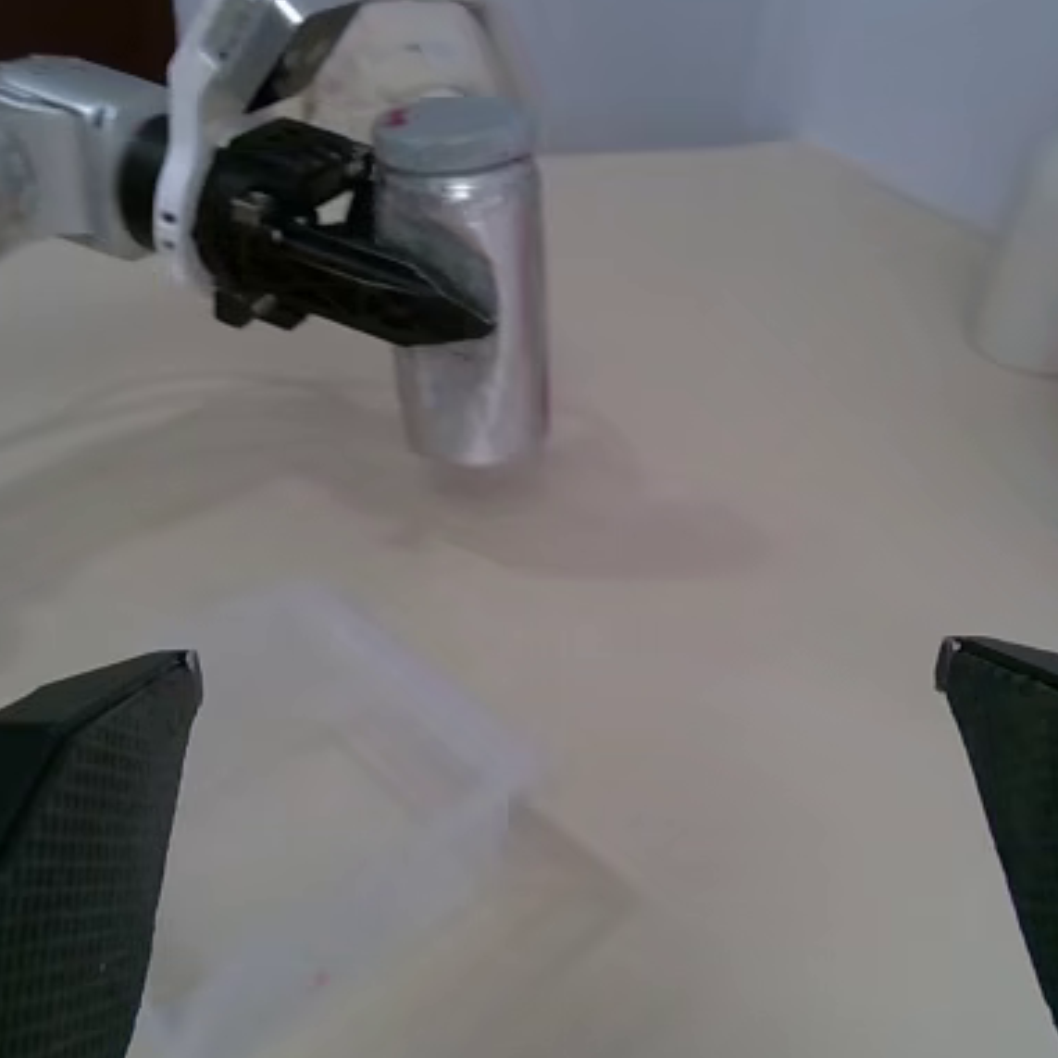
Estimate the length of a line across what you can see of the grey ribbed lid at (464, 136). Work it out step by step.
Real span ≈ 5.1 cm
Endpoints: (373, 136), (531, 136)
Apparent span = 531 - 373 = 158 px
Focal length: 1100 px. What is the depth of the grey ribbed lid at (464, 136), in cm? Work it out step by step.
Distance from the camera = focal length * real span / apparent span = 1100 * 5.1 / 158 = 35.5 cm
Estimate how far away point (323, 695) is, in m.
0.367
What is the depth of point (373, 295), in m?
0.356
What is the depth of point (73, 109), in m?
0.363
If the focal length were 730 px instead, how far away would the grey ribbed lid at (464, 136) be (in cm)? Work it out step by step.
Distance from the camera = focal length * real span / apparent span = 730 * 5.1 / 158 = 23.6 cm
